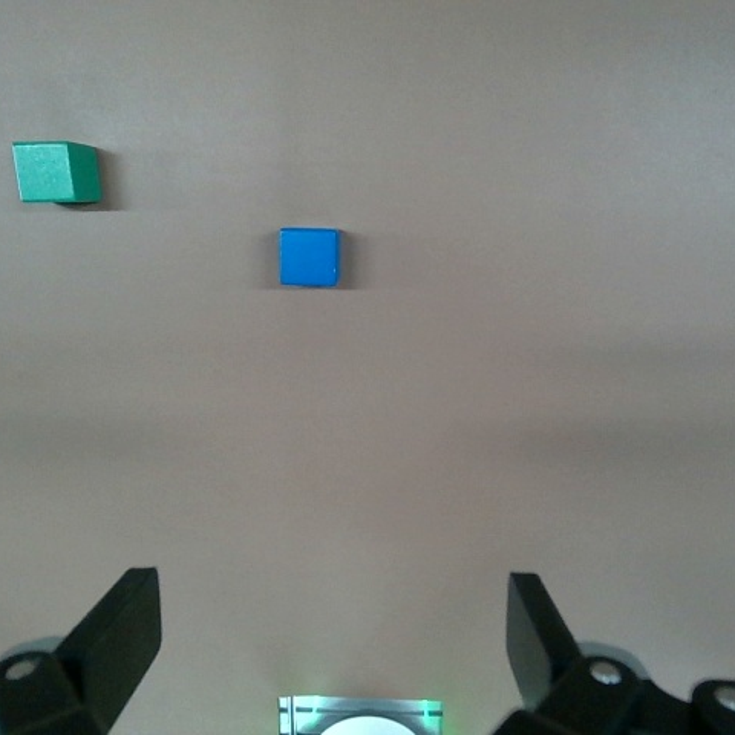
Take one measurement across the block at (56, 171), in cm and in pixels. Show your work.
Physical size ≈ 5.0 cm
Edge pixels: (56, 141), (56, 202)
Size in the image = 202 − 141 = 61 px
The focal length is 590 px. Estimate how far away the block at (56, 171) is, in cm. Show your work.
Depth = focal length × physical size / size in the image = 590 × 5.0 / 61 = 48.4 cm
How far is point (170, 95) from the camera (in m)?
0.533
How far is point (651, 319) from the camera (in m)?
0.576
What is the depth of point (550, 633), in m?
0.118
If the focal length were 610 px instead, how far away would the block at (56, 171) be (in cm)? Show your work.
Depth = focal length × physical size / size in the image = 610 × 5.0 / 61 = 50.0 cm
